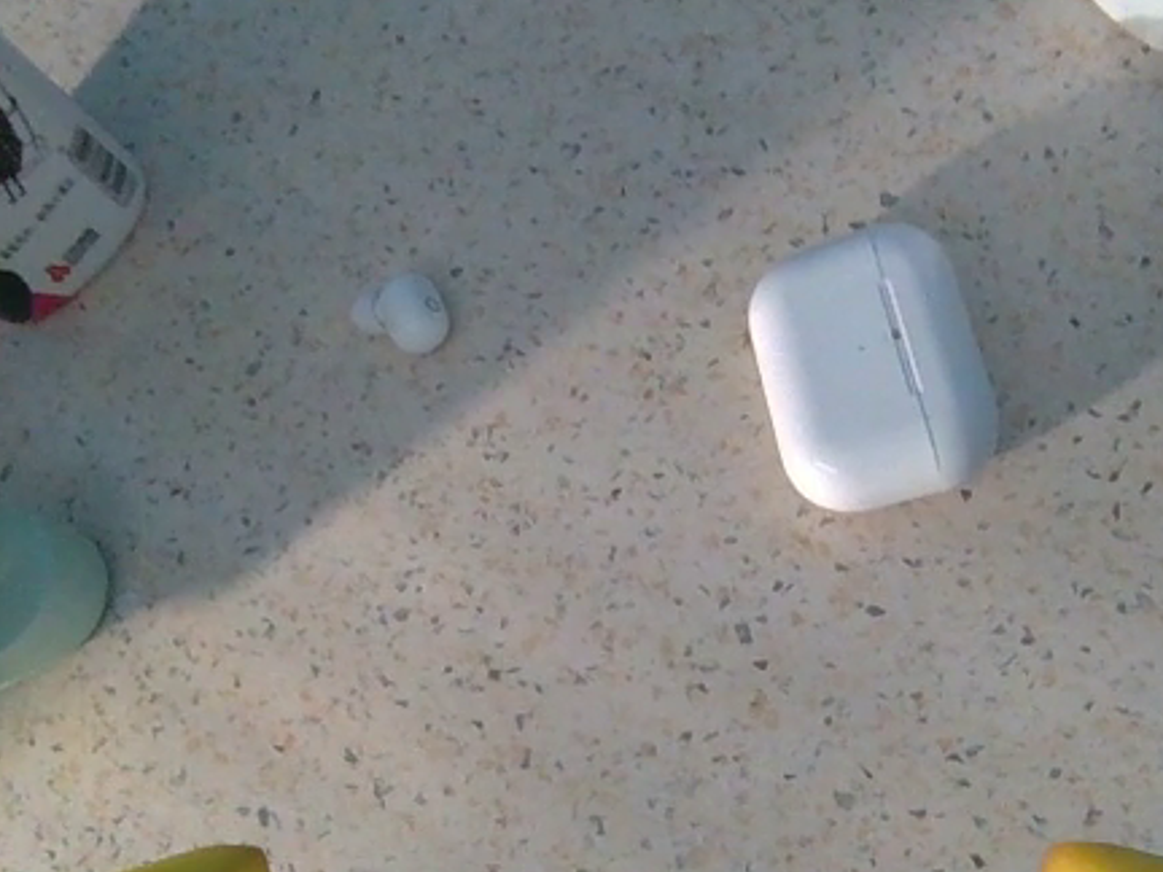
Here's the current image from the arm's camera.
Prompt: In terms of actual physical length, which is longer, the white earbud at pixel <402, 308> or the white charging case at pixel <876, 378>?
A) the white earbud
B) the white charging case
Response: B)

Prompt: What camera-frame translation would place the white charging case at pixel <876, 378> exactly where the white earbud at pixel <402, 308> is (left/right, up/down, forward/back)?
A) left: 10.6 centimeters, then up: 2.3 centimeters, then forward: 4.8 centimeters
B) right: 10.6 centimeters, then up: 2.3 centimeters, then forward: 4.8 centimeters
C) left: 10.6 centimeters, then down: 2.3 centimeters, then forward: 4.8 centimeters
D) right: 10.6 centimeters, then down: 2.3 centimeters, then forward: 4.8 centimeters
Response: A)

